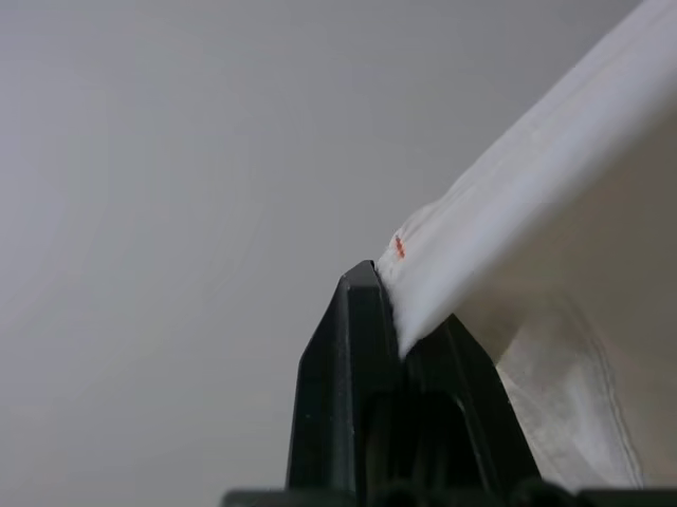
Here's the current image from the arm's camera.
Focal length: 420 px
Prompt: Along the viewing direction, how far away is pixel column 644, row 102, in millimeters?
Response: 97 millimeters

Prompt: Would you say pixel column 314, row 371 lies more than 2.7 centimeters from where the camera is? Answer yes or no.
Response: Yes

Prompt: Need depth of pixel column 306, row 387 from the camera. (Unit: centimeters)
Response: 6.5 centimeters

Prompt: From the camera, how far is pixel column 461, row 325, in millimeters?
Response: 72 millimeters

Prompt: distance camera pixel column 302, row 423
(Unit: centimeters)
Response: 6.2 centimeters

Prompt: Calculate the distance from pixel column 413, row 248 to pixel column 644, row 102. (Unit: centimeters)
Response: 6.8 centimeters

